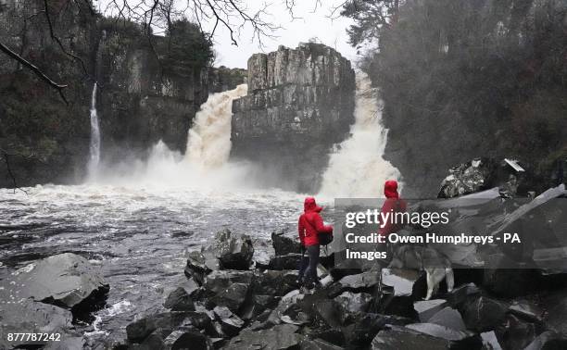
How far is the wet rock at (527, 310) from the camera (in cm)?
416.0
